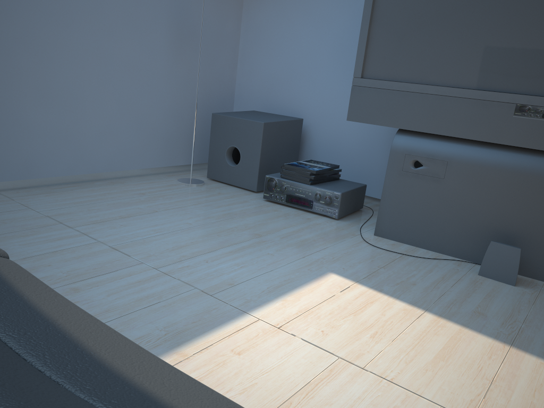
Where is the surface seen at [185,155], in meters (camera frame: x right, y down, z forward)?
(-0.57, -0.31, 3.07)

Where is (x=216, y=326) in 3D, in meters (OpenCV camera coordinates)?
(-0.14, 0.32, 1.23)

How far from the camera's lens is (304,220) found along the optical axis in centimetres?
228

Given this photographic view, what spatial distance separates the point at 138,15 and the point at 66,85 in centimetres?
57

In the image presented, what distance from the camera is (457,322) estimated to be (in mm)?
1408

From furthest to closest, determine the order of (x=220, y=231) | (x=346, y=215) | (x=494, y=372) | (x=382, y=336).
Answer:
(x=346, y=215), (x=220, y=231), (x=382, y=336), (x=494, y=372)

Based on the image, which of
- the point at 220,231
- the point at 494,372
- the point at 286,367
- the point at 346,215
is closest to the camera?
the point at 286,367

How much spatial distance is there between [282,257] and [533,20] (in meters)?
1.30

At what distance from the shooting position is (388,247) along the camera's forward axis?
2.02 metres

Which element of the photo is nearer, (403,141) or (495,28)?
(495,28)

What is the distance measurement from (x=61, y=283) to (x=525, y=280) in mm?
1659

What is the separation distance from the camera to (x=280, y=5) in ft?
9.81

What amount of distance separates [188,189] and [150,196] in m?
0.29

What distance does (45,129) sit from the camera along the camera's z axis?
2.29 m

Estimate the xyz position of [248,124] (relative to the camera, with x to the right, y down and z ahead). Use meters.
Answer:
(-0.13, -0.45, 2.68)

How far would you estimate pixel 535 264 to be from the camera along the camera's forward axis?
6.05 ft

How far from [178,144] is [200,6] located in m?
0.85

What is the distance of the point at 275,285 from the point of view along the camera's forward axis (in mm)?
1517

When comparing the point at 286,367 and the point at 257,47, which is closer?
the point at 286,367

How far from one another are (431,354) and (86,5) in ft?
7.17

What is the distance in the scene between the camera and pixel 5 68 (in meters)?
2.08

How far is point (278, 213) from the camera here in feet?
7.74

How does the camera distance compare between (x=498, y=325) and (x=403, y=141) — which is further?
(x=403, y=141)
